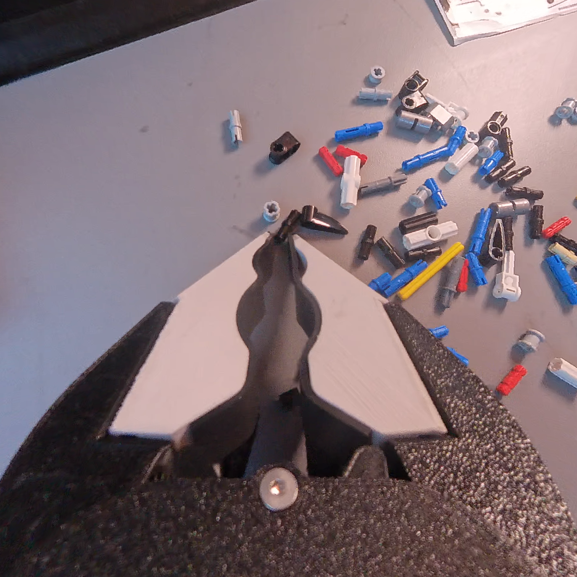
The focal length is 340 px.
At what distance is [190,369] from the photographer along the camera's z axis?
0.08 meters

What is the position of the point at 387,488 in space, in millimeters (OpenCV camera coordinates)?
(15, 30, 54)

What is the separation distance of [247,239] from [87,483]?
0.11 m

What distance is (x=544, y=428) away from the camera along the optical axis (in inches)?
5.82

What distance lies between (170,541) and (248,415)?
0.03m

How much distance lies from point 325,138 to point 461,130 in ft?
0.22

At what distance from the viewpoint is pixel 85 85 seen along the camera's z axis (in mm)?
159

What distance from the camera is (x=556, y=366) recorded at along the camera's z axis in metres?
0.15

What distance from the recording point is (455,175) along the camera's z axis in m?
0.17

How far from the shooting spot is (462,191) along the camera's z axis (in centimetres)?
16.4

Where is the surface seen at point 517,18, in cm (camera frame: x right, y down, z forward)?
(12.9, -15.3, 18.3)

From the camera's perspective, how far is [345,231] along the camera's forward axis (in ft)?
0.50

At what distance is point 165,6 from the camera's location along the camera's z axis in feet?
0.56

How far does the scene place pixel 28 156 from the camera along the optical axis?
0.494 feet

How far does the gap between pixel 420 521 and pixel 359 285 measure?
6.5 cm

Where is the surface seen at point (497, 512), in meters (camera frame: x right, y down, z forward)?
(0.033, 0.035, 0.055)
